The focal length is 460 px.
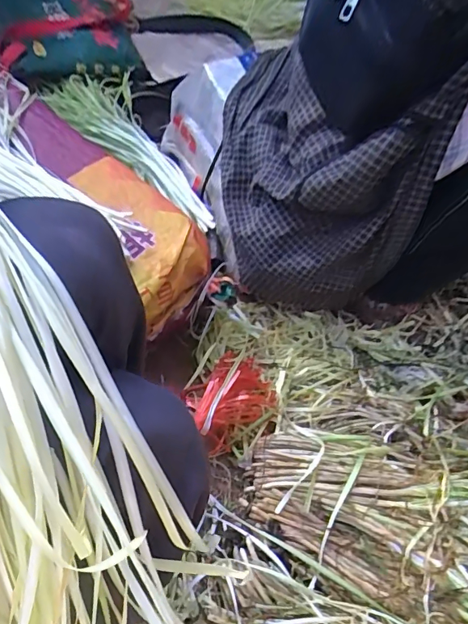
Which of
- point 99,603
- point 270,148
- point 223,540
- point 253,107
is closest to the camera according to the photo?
point 99,603

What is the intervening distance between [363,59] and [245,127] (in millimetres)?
247

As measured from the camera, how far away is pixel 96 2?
1390mm

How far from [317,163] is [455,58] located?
162 millimetres

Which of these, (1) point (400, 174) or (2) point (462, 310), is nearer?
(1) point (400, 174)

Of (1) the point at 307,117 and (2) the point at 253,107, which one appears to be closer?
(1) the point at 307,117

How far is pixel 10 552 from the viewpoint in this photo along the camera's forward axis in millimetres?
175

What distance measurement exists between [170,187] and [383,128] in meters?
0.395

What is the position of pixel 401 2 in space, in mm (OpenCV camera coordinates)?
(150, -286, 638)

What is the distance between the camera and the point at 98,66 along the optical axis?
1273mm

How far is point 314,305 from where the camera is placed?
0.891 m

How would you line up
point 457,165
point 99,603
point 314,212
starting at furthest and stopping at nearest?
point 314,212
point 457,165
point 99,603

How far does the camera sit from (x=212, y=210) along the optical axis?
962 mm

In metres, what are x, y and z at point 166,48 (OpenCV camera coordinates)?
(-0.222, -0.663, 1.518)

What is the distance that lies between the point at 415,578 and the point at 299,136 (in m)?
0.636

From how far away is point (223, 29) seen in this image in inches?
62.49

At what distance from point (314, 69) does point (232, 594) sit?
68.5 cm

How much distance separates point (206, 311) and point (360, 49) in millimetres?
390

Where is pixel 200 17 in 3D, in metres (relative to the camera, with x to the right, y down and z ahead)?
(-0.137, -0.755, 1.597)

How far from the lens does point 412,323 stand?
91.8 centimetres

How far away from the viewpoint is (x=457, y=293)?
3.284 ft

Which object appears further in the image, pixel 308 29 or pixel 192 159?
pixel 192 159

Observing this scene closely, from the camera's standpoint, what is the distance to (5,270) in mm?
201
